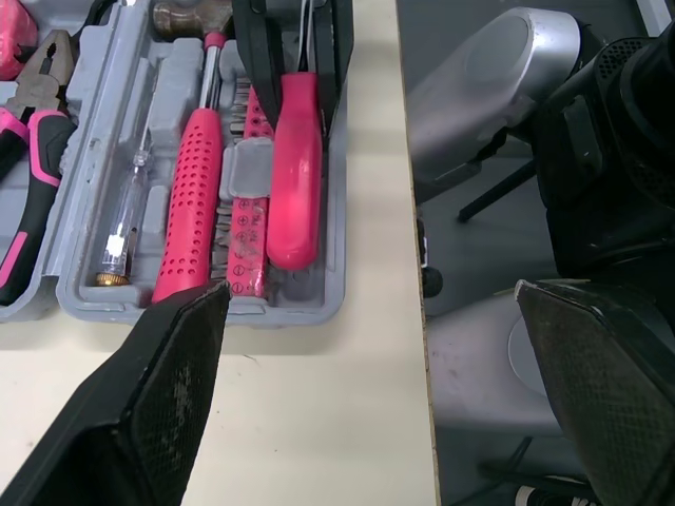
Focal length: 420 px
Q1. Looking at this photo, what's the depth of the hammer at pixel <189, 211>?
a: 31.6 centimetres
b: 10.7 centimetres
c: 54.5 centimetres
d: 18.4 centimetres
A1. d

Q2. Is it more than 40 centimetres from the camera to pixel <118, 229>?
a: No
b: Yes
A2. a

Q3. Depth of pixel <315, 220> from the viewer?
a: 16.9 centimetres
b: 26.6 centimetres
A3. a

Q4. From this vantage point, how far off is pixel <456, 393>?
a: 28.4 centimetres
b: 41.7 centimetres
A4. a

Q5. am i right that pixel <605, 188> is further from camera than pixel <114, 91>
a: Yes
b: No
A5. a

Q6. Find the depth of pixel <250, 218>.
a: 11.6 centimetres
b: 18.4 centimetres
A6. b

